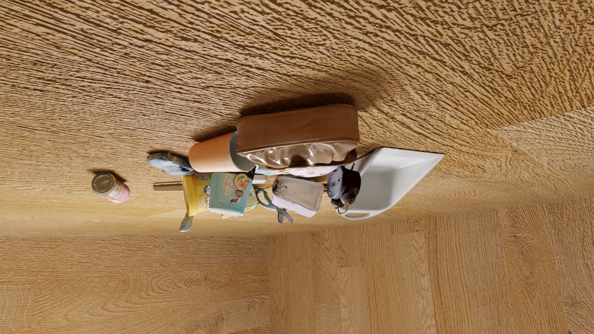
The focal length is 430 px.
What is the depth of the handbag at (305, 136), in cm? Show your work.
Edges: (237, 140), (359, 133)
Actual size ≈ 20.2 cm
Size in pixels = √((359 - 237)² + (140 - 133)²) = 122 px
Depth = focal length × actual size / size in pixels = 430 × 20.2 / 122 = 71.2 cm
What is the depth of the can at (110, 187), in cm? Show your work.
Edges: (93, 178), (128, 197)
Actual size ≈ 10.4 cm
Size in pixels = √((128 - 93)² + (197 - 178)²) = 40 px
Depth = focal length × actual size / size in pixels = 430 × 10.4 / 40 = 111.8 cm
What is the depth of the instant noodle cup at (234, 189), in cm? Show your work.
Edges: (231, 172), (231, 216)
Actual size ≈ 9.9 cm
Size in pixels = 216 - 172 = 44 px
Depth = focal length × actual size / size in pixels = 430 × 9.9 / 44 = 96.8 cm
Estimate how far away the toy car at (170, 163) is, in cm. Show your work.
Edges: (148, 155), (194, 172)
Actual size ≈ 10.9 cm
Size in pixels = √((194 - 148)² + (172 - 155)²) = 49 px
Depth = focal length × actual size / size in pixels = 430 × 10.9 / 49 = 95.7 cm
